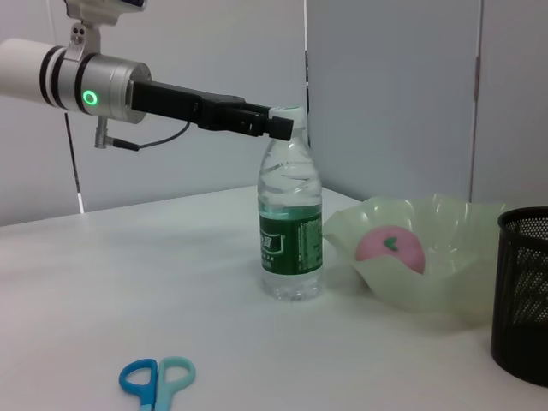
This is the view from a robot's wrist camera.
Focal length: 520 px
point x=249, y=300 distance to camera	49 cm.
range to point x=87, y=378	38 cm.
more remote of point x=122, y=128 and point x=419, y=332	Point x=122, y=128.
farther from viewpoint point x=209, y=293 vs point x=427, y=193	Point x=427, y=193.
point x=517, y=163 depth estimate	53 cm.
